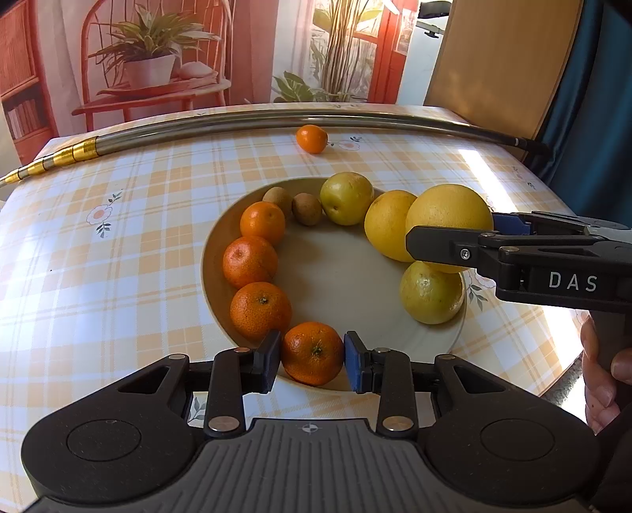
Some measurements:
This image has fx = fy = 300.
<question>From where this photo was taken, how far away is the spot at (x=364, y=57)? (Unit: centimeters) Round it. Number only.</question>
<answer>66</answer>
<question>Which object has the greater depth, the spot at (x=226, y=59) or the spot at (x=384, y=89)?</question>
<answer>spot at (x=384, y=89)</answer>
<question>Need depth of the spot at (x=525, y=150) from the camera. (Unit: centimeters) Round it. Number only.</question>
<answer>58</answer>
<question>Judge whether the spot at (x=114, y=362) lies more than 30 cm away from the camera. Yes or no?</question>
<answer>No.</answer>
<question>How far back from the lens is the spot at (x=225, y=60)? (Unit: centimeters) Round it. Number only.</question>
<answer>61</answer>
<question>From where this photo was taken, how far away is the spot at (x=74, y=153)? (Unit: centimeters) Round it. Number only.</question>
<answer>29</answer>
